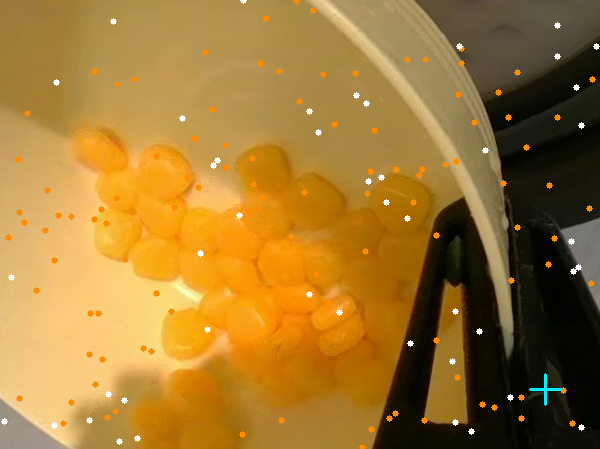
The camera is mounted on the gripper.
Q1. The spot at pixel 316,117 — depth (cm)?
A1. 17.8 centimetres

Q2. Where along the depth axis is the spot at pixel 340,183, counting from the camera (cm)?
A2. 18.4 centimetres

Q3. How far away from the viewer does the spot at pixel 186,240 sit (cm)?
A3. 20.8 centimetres

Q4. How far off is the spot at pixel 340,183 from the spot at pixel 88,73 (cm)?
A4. 6.9 centimetres

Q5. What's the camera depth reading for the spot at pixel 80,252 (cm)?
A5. 21.2 centimetres

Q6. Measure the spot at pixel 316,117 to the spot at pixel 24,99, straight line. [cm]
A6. 7.3 centimetres

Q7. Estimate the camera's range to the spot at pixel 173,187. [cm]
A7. 20.3 centimetres

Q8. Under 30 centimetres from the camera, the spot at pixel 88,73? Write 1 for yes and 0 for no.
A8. 1

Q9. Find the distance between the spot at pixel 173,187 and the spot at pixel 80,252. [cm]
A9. 3.4 centimetres

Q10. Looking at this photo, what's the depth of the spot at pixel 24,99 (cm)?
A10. 18.7 centimetres

